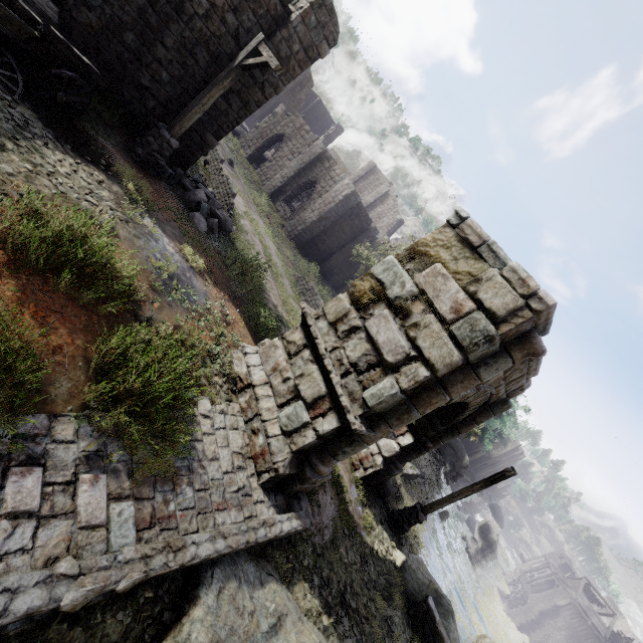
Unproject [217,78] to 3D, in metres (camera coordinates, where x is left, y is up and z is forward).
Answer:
(2.80, 6.53, 8.66)

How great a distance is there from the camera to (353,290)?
6.89m

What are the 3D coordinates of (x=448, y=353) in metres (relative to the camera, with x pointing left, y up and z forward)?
(-2.17, -0.54, 5.49)

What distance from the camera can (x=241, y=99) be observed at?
10.6 m

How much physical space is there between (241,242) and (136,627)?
1129 centimetres

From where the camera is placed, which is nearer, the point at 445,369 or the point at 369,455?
the point at 445,369

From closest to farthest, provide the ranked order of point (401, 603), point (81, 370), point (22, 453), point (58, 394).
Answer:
point (22, 453) → point (58, 394) → point (81, 370) → point (401, 603)

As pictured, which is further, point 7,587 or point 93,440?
point 93,440

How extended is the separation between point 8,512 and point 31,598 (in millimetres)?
789

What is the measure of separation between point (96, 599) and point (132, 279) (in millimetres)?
4347

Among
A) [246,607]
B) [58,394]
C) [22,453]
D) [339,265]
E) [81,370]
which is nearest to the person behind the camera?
[22,453]

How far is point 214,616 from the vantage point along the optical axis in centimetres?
436

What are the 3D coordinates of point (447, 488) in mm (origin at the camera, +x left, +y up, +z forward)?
(-14143, -18764, 36062)

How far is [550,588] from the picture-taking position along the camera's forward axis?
52906mm

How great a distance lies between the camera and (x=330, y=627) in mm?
6457

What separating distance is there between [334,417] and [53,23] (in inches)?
420

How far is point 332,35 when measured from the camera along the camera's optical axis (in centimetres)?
1002

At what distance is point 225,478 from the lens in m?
5.60

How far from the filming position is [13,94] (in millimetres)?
5984

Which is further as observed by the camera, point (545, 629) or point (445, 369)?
point (545, 629)

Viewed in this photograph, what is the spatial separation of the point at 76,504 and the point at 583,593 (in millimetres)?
72378

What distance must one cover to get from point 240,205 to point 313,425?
45.1 feet

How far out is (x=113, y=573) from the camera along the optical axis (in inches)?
135
